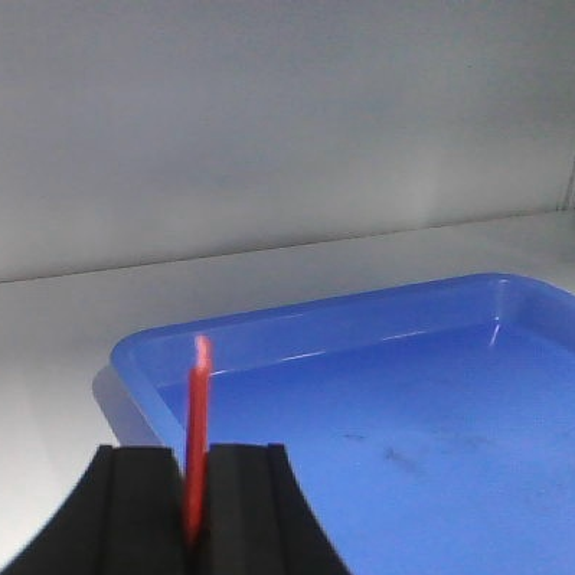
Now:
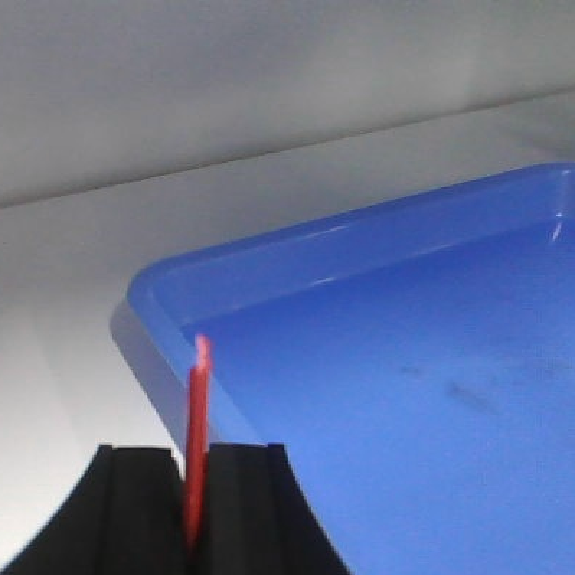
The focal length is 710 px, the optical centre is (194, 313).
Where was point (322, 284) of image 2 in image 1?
[284, 363]
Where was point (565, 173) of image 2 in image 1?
[502, 282]
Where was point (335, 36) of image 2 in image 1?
[309, 155]
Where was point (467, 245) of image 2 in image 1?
[415, 338]
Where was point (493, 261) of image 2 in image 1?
[436, 352]
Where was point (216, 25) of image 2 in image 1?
[206, 139]
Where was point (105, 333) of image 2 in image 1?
[88, 394]
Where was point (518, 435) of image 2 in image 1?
[441, 495]
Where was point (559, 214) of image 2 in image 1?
[497, 317]
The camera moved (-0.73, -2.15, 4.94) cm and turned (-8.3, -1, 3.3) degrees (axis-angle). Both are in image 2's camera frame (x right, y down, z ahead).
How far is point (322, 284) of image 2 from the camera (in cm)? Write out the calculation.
Match in image 1: (284, 363)
Lens distortion: small
Without the rotation = (284, 363) rotated by (8.3, 1, -3.3) degrees = (296, 254)
Parallax in y = 254 − 284 = -30 px
Pixels from centre = 254 − 313 = -59 px
Depth = (focal length × move down − pixels from centre × move ahead) / parallax = (710 × (-2.15) − (-59) × 4.94) / (-30) = (-1526.5 − (-291.46)) / (-30) = -1235.04 / (-30) = 41.2 cm
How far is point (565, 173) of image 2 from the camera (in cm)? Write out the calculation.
Match in image 1: (502, 282)
Lens distortion: small
Without the rotation = (502, 282) rotated by (8.3, 1, -3.3) degrees = (518, 158)
Parallax in x = 518 − 565 = -47 px
Pixels from centre = 518 − 194 = 324 px
Depth = (focal length × move right − pixels from centre × move ahead) / parallax = (710 × (-0.73) − 324 × 4.94) / (-47) = (-518.3 − 1600.56) / (-47) = -2118.86 / (-47) = 45.1 cm
